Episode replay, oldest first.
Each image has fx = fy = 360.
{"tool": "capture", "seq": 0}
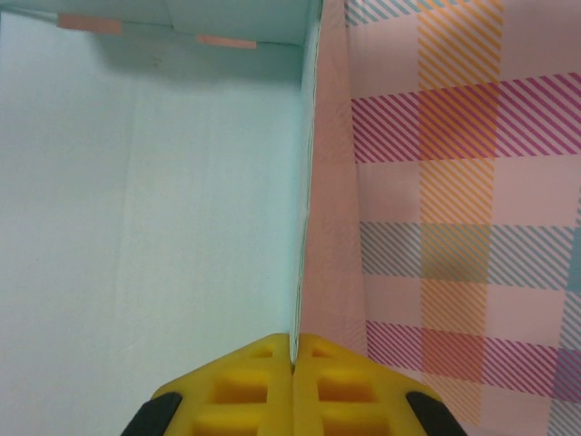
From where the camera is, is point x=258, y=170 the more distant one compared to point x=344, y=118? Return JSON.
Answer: {"result": false}
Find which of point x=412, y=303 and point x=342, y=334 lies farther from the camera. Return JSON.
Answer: {"result": "point x=412, y=303"}
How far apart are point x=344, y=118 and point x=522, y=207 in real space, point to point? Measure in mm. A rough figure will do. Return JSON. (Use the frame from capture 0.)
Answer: {"result_mm": 248}
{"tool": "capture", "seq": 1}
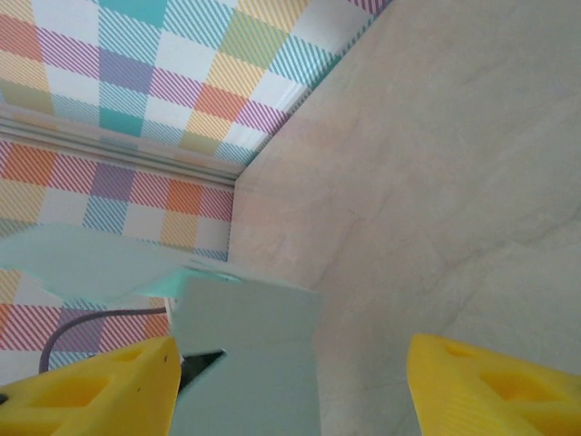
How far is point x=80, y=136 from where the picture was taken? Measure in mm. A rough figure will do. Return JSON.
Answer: {"result_mm": 847}
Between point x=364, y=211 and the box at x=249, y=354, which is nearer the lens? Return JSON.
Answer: {"result": "box at x=249, y=354"}
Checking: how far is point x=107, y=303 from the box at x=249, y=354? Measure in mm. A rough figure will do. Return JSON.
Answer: {"result_mm": 116}
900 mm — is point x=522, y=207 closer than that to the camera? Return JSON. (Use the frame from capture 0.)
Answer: {"result": true}
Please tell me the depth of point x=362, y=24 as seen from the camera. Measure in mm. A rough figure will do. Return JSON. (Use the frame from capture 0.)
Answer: {"result_mm": 442}
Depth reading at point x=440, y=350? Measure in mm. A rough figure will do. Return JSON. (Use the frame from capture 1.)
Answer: {"result_mm": 79}
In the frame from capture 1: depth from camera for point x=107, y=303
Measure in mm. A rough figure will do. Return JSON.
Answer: {"result_mm": 126}
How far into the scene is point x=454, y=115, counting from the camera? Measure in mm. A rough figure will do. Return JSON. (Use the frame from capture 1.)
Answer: {"result_mm": 318}
